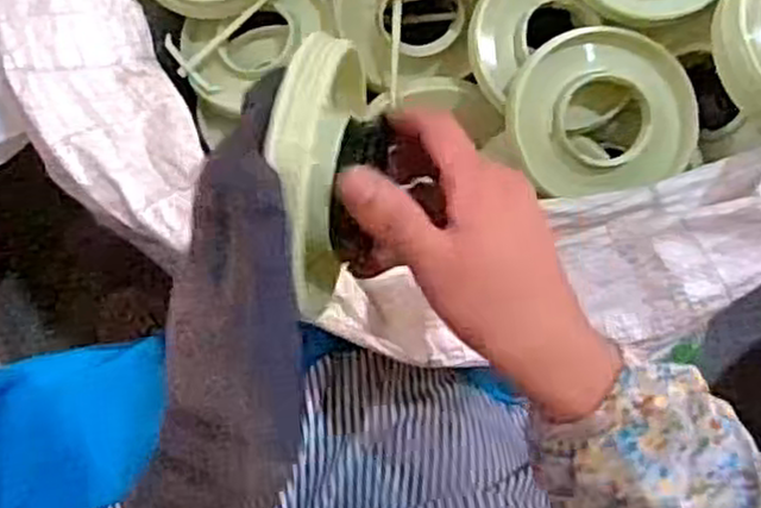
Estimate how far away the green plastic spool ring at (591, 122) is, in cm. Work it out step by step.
Edge pixels: (505, 111), (698, 111)
Actual size: about 13.8 cm
Apparent size = 698 - 505 = 193 px
Focal length: about 840 px
Depth = focal length * actual size / apparent size = 840 * 13.8 / 193 = 60.1 cm
